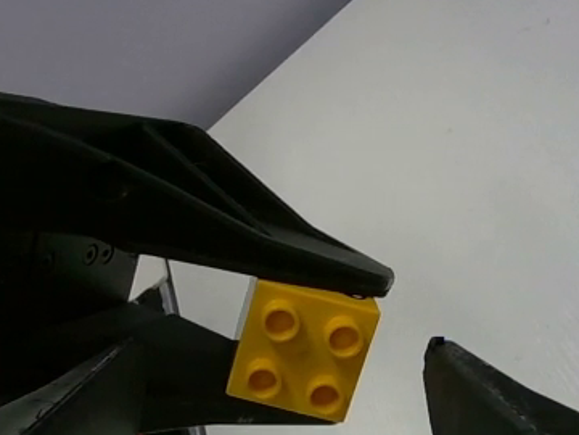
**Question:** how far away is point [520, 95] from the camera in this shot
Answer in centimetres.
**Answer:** approximately 46.7 centimetres

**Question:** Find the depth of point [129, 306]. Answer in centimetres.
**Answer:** approximately 19.8 centimetres

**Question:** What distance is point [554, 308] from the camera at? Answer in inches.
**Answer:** approximately 14.9 inches

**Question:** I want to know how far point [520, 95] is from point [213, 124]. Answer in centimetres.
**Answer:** approximately 38.6 centimetres

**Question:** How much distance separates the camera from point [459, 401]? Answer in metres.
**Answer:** approximately 0.115 metres

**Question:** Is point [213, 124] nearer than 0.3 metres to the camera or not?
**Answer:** no

